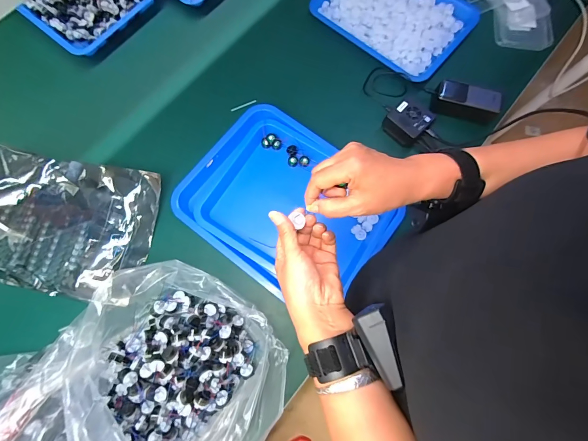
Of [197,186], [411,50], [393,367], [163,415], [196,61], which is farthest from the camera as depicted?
[196,61]

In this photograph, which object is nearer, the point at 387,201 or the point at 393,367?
the point at 393,367

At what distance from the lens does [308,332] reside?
307mm

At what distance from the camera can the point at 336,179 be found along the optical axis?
0.323 meters

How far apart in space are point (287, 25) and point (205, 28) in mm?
208

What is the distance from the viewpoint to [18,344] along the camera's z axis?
0.653m

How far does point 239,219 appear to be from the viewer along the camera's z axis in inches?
24.32

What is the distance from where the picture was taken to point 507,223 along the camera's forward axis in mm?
278

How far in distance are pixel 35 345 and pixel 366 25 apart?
101.9cm

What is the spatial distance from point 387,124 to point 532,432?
58.4 centimetres

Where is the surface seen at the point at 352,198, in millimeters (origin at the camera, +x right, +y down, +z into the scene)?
(63, -24, 330)

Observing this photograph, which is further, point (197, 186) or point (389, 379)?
point (197, 186)

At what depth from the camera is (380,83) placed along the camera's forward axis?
0.685 meters

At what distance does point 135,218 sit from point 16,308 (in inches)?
15.13

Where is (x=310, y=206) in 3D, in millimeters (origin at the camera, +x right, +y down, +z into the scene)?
(19, -16, 355)

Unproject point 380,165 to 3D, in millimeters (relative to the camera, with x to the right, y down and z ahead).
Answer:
(88, -56, 317)

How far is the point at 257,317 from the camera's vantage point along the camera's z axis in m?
0.528

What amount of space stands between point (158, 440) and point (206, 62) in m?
0.825

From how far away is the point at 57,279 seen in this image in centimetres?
57.5

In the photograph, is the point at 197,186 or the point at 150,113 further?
the point at 150,113

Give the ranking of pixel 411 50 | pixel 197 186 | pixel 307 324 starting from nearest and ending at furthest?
1. pixel 307 324
2. pixel 197 186
3. pixel 411 50

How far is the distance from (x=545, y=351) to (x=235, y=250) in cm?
47.1

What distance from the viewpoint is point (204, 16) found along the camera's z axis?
75.1 centimetres
